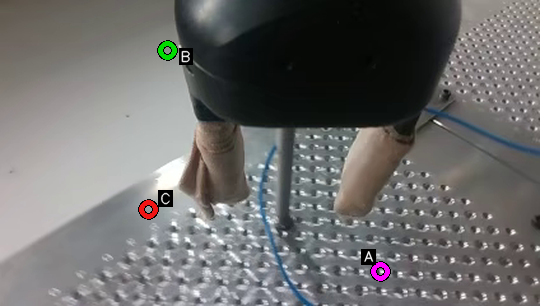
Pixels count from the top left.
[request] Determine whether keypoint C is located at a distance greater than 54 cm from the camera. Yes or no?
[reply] no
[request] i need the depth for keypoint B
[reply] 47.3 cm
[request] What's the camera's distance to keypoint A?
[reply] 28.7 cm
